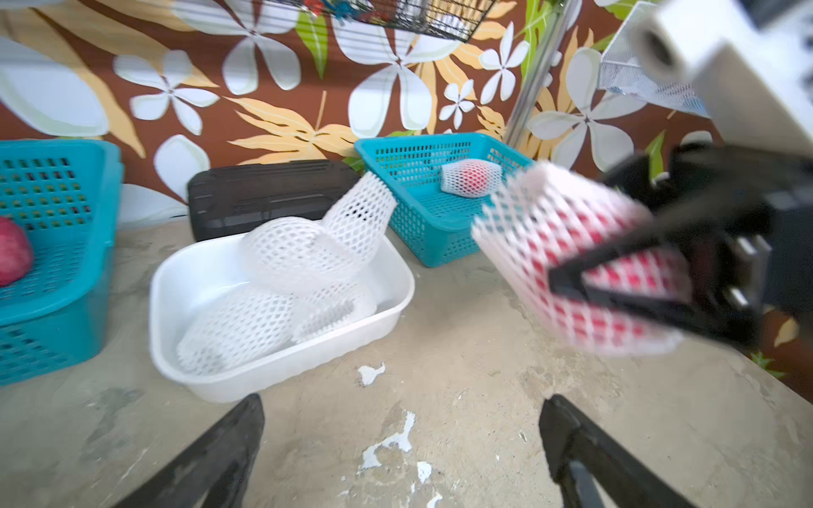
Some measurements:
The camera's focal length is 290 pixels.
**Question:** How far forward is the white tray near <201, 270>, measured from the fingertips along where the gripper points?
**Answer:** Looks like 21.0 centimetres.

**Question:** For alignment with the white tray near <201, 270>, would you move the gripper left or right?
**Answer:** The answer is left.

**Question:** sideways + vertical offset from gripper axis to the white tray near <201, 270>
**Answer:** It's 22.4 centimetres left and 7.2 centimetres down.

